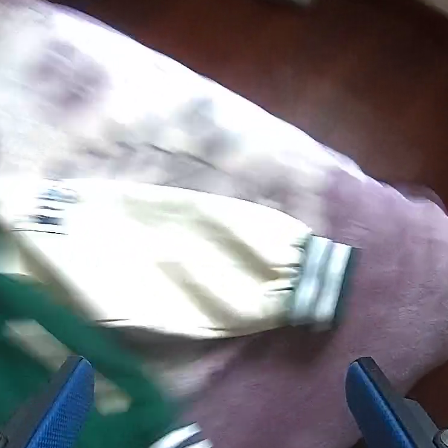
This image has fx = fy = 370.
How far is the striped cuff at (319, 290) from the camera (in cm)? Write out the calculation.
Actual size ≈ 9.0 cm
Edge pixels: (311, 324), (332, 241)
Apparent size = √((332 − 311)² + (324 − 241)²) = 86 px
Distance = focal length × actual size ÷ apparent size = 370 × 9.0 ÷ 86 = 38.7 cm
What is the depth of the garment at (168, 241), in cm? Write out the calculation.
Actual size ≈ 17.9 cm
Edge pixels: (157, 331), (175, 188)
Apparent size = √((175 − 157)² + (331 − 188)²) = 144 px
Distance = focal length × actual size ÷ apparent size = 370 × 17.9 ÷ 144 = 46.0 cm
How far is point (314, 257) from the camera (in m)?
0.383
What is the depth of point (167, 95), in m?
0.519
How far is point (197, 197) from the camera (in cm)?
45.0
